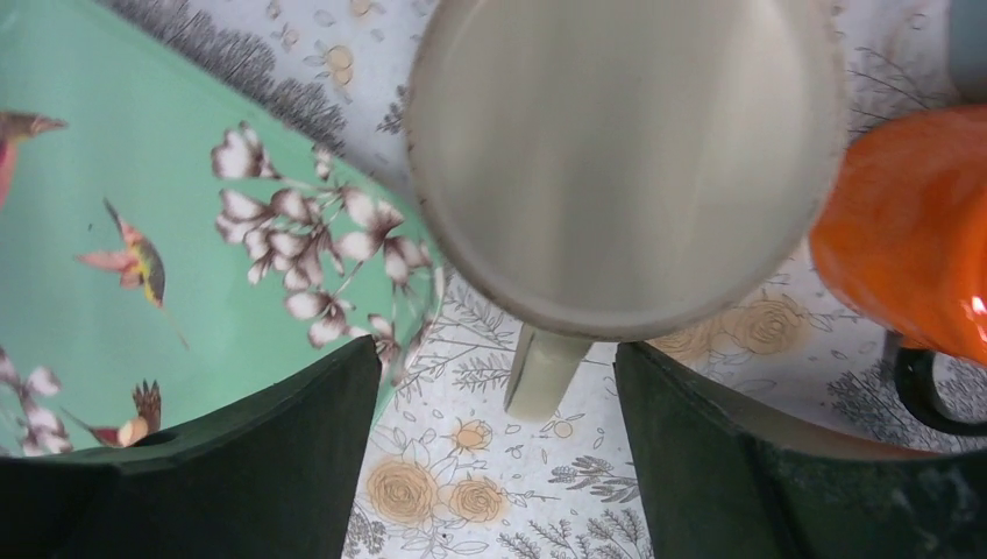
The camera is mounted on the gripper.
The mug at (899, 232) lies at roughly 0.16 m from the camera.
Compared with the jaws, the mug at (899, 232) is off to the right.
